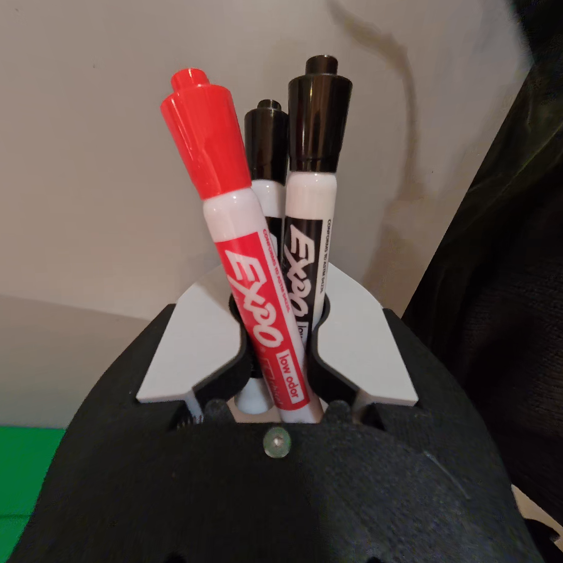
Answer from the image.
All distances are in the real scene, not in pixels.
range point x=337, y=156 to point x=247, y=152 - 3.3 cm
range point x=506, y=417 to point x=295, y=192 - 28.0 cm
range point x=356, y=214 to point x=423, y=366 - 10.4 cm
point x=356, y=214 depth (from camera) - 14.9 cm
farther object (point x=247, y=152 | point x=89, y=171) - Point x=89, y=171
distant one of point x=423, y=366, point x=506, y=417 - Point x=506, y=417
